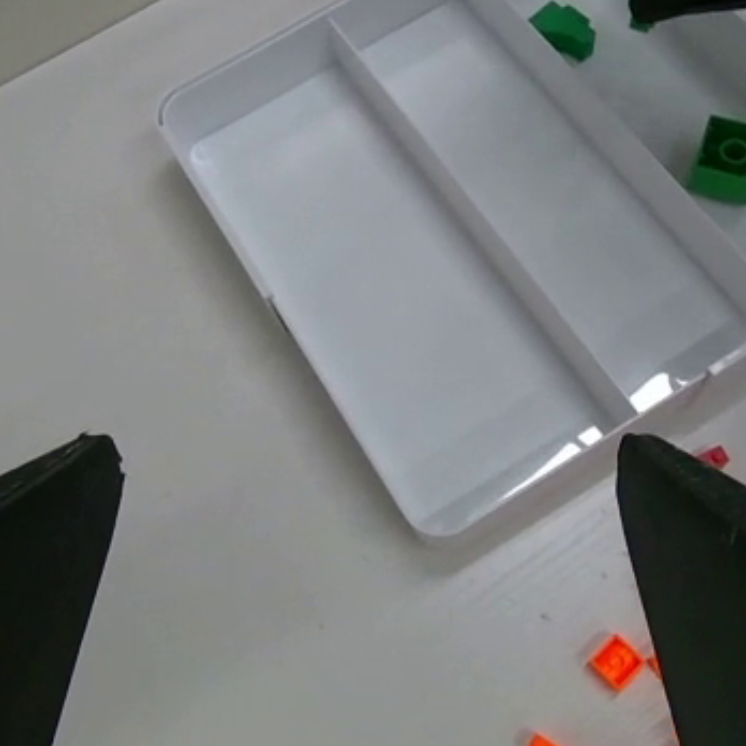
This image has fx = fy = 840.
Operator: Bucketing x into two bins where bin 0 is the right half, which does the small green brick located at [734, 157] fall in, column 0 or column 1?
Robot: column 0
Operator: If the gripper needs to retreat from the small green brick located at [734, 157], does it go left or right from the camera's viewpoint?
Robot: left
